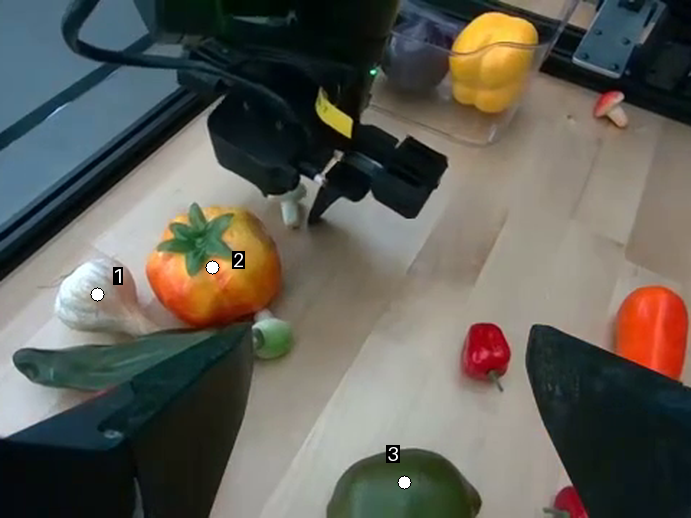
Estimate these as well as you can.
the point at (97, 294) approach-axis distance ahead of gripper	16 centimeters.
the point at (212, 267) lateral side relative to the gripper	Left.
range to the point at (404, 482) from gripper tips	15 centimeters.
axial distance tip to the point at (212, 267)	16 centimeters.
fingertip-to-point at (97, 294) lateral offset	Left 16 centimeters.
